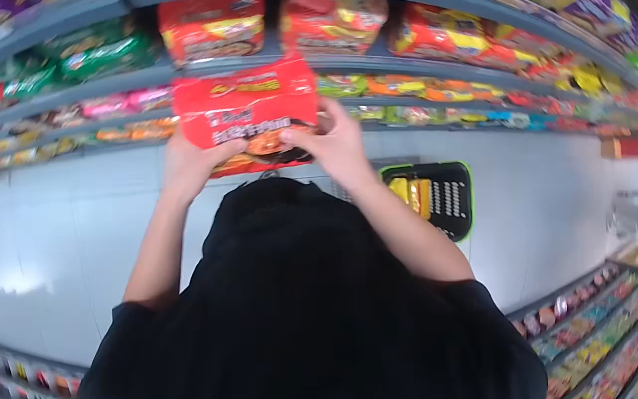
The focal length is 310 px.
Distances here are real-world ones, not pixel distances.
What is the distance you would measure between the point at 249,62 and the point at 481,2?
49.3 centimetres

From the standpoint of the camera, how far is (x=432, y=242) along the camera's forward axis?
0.431 m

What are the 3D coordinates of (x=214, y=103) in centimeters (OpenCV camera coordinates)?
(-14.2, -13.1, 38.3)

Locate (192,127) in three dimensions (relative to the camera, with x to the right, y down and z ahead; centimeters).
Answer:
(-17.5, -10.0, 38.9)

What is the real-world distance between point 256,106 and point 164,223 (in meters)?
0.209

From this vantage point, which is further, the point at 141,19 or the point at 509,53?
the point at 509,53

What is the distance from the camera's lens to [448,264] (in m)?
0.425

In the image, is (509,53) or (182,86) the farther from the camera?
(509,53)

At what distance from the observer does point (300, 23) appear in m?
0.519

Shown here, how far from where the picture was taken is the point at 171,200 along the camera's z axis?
0.393 metres

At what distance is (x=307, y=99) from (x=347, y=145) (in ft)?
0.285

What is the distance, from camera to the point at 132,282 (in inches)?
15.15

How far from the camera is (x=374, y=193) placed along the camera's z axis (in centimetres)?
43.3

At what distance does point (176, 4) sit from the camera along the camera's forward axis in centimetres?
43.9

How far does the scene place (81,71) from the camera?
0.470 meters

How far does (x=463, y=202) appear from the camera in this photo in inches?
53.70

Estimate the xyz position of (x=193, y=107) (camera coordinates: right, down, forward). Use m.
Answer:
(-0.171, -0.127, 0.380)

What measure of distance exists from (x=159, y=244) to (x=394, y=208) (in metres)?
0.340

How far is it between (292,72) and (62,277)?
6.540 feet

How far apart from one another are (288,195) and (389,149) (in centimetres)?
126.7
